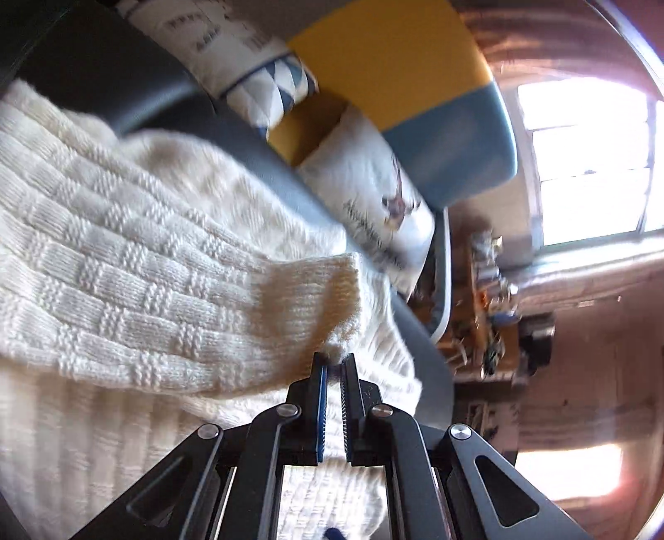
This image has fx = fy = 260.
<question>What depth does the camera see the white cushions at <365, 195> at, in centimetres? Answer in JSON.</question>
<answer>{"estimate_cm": 56.5}</answer>
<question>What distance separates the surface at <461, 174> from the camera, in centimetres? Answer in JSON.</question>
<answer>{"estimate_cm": 70.1}</answer>
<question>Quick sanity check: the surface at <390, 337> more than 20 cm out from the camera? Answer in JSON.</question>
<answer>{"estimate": true}</answer>
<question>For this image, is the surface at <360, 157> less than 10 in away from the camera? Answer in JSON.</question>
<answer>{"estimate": false}</answer>
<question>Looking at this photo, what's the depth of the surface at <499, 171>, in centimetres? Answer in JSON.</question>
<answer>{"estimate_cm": 66.6}</answer>
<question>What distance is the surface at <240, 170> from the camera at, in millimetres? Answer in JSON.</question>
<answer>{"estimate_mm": 173}</answer>
